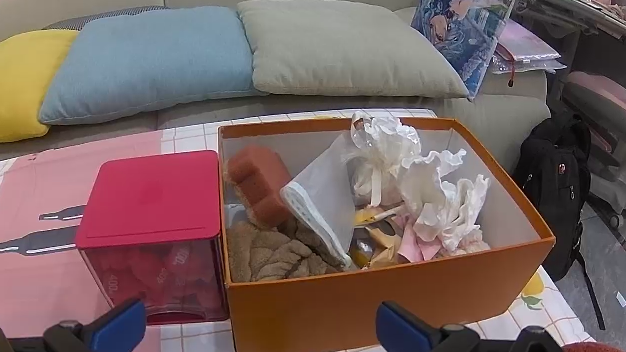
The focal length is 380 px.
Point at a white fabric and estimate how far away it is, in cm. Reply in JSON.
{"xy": [432, 187], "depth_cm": 31.7}
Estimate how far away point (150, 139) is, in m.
0.60
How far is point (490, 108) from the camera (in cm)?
77.3
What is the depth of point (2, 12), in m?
1.01
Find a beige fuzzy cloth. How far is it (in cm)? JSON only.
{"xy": [272, 253], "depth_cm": 32.8}
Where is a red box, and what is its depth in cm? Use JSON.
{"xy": [153, 198], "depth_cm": 30.9}
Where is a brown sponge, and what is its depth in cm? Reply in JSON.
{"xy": [263, 182], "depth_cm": 32.2}
